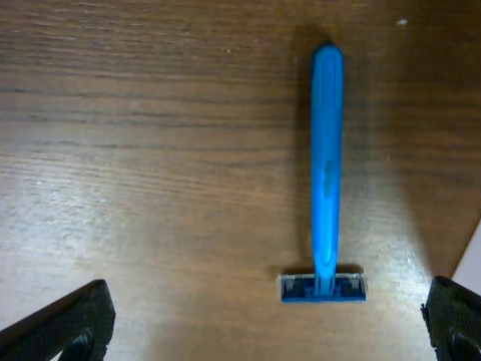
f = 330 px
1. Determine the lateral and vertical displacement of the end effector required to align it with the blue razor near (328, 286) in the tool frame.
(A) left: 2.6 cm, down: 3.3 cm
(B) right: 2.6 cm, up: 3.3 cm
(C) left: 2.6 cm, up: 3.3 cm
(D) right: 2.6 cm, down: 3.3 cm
(D) right: 2.6 cm, down: 3.3 cm
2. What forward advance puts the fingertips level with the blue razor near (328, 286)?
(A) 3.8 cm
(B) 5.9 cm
(A) 3.8 cm
